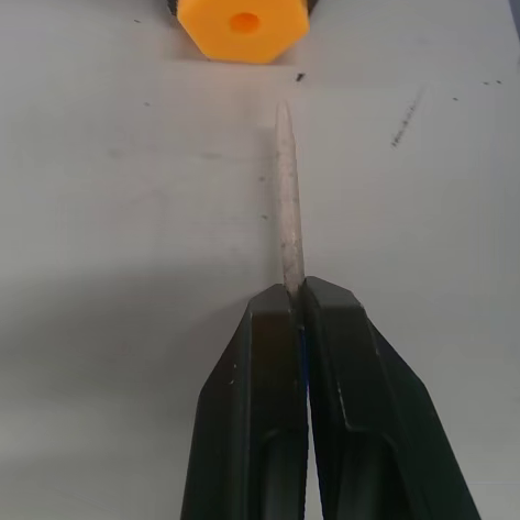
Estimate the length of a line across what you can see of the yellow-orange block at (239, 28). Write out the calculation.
Real size ~ 2.9 cm
Endpoints: (184, 28), (308, 28)
Apparent size = 308 - 184 = 124 px
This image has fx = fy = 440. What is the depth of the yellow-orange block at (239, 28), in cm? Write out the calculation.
Depth = focal length * real size / apparent size = 440 * 2.9 / 124 = 10.3 cm
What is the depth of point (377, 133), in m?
0.116
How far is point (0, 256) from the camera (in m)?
0.100
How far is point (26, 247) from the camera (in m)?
0.101
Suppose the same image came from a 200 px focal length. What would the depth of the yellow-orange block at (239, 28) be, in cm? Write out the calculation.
Depth = focal length * real size / apparent size = 200 * 2.9 / 124 = 4.7 cm
